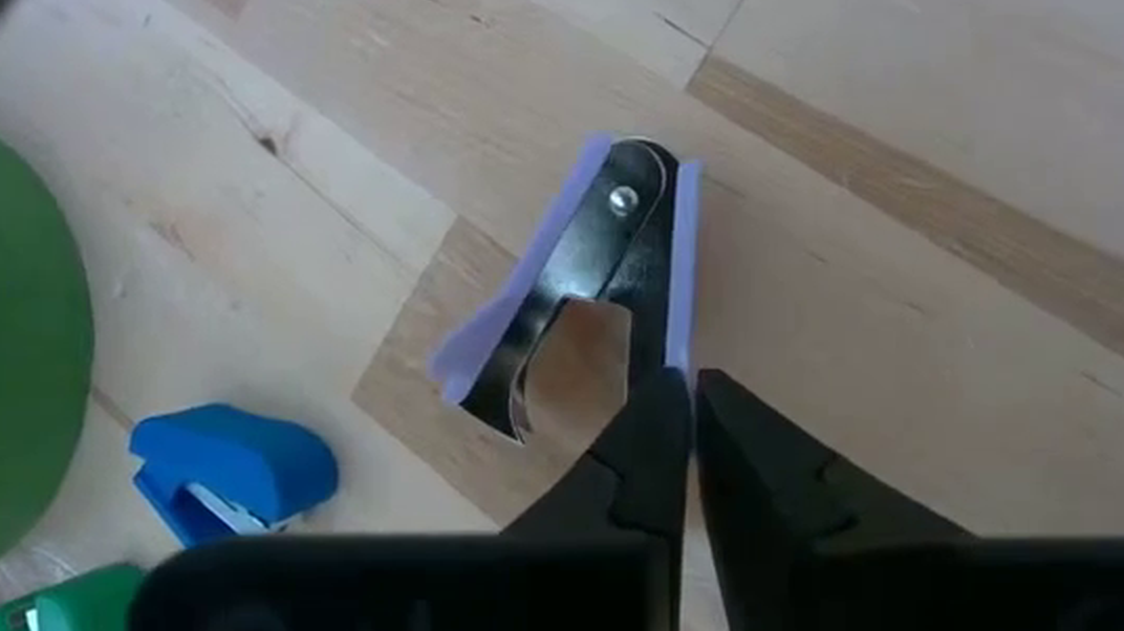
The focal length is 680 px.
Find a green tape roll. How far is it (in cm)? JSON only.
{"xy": [28, 300], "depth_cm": 15.0}
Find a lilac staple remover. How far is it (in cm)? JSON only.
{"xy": [611, 252], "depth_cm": 11.2}
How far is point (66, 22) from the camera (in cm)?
16.7
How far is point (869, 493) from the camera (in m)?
0.066
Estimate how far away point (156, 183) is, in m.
0.159
